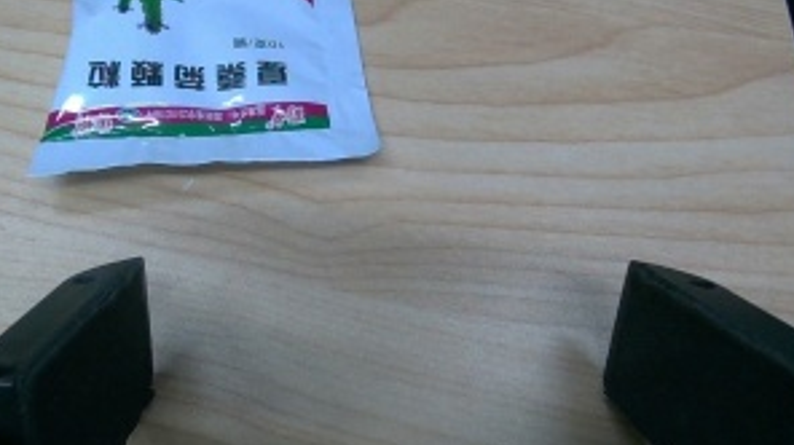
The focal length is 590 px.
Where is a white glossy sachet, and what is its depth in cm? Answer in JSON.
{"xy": [205, 60], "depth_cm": 13.0}
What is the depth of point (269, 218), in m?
0.117
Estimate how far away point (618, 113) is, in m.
0.130
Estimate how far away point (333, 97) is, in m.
0.129
